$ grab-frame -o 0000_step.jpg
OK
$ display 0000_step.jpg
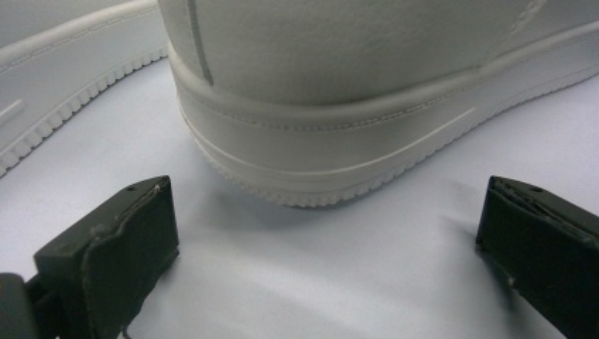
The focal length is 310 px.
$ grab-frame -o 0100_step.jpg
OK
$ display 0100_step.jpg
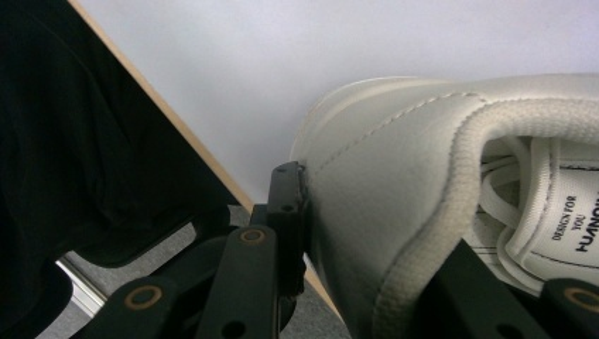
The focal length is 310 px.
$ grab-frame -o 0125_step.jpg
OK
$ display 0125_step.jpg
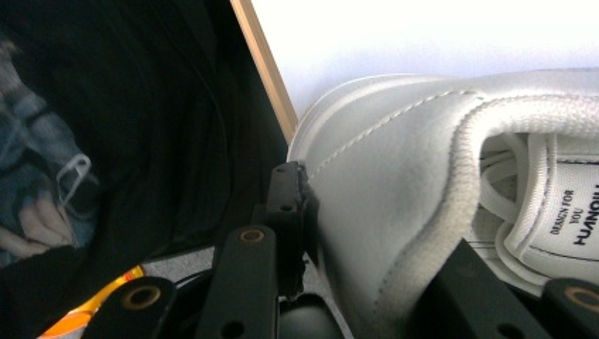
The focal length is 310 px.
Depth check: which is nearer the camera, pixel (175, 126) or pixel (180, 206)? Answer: Pixel (175, 126) is closest.
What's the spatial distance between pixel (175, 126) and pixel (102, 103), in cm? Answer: Looks like 4.7 cm.
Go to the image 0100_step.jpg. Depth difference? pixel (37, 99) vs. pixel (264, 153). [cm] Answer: It's 4.9 cm farther away.
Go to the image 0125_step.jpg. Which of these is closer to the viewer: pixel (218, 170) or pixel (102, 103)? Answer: Pretty sure it's pixel (102, 103).
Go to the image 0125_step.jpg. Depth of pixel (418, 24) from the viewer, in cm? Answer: Looks like 14.9 cm.
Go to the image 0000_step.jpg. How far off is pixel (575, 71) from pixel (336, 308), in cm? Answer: I'd say 14.0 cm.
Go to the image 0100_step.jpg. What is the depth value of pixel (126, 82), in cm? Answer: It's 23.7 cm away.
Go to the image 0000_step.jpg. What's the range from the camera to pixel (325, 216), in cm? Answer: 10.6 cm.
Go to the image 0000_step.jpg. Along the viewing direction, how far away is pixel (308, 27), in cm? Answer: Maybe 5.8 cm.
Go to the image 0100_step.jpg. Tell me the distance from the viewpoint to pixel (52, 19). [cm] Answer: Roughly 21.4 cm.
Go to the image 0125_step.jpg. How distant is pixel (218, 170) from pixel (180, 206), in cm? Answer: Roughly 4.5 cm.
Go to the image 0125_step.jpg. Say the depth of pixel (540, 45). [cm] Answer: It's about 15.0 cm away.
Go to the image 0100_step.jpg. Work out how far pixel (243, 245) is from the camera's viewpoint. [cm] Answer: It's roughly 6.9 cm from the lens.
